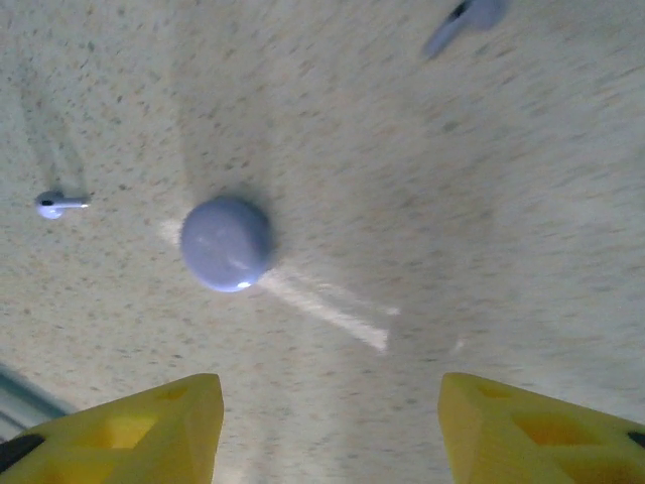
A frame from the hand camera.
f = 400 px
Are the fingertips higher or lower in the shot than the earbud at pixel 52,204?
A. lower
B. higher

A

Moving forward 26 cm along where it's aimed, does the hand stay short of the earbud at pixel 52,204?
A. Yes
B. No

B

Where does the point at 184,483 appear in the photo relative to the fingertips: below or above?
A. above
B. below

B

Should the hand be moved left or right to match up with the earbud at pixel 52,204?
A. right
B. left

B

